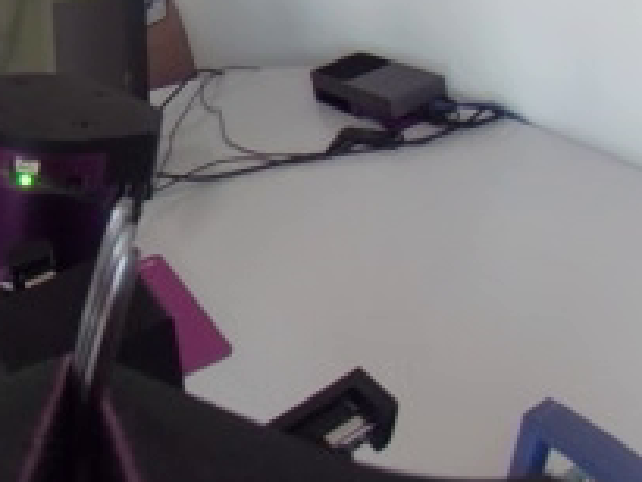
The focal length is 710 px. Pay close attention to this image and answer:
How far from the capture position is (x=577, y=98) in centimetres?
92.6

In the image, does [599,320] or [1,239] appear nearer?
[1,239]

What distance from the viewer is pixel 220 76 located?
1.51 meters

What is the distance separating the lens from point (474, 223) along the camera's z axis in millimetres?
838

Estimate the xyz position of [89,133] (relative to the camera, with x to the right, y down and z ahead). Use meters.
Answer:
(-0.067, -0.032, 0.198)

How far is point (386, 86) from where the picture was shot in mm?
1113

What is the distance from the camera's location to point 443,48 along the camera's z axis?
1144mm

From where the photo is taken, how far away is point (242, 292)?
31.46 inches

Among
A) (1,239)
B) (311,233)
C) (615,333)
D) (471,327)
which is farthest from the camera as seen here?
(311,233)

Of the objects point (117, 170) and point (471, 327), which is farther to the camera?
point (471, 327)

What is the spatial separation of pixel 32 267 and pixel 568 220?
0.71m

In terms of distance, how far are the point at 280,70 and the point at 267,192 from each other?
0.55 m

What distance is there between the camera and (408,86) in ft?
3.58

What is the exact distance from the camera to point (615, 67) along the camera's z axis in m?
0.84

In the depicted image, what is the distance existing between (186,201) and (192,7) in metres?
1.26

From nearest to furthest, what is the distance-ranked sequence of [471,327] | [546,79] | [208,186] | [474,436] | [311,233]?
[474,436] → [471,327] → [311,233] → [546,79] → [208,186]

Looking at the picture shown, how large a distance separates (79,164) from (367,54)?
3.695ft

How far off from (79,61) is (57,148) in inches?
33.75

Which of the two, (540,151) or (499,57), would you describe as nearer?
(540,151)

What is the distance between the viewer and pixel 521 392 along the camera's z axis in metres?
0.60

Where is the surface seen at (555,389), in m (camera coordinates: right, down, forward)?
(0.211, 0.127, 0.592)

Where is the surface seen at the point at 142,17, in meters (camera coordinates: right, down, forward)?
(-0.217, -0.284, 0.849)

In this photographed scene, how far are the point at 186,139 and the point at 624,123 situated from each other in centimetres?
74.4
